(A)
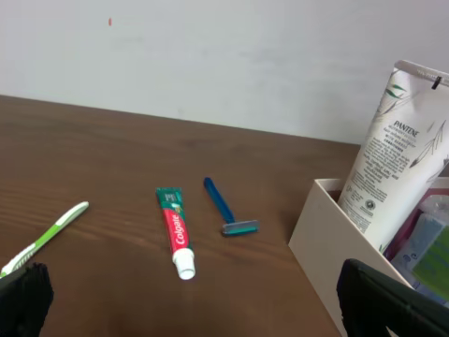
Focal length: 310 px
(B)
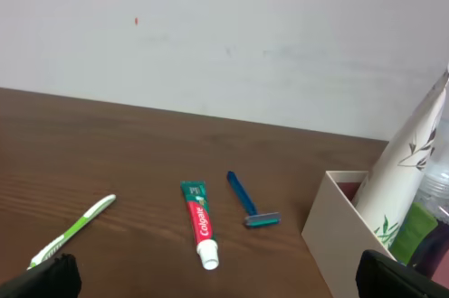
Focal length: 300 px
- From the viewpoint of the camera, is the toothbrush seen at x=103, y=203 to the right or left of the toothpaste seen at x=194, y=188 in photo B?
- Left.
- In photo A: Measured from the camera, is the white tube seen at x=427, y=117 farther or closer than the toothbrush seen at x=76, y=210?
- Closer.
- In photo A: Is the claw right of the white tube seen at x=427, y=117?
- Nope.
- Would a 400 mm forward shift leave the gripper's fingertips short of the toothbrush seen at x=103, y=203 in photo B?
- Nope.
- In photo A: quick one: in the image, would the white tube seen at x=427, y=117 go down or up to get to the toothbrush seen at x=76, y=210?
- Down.
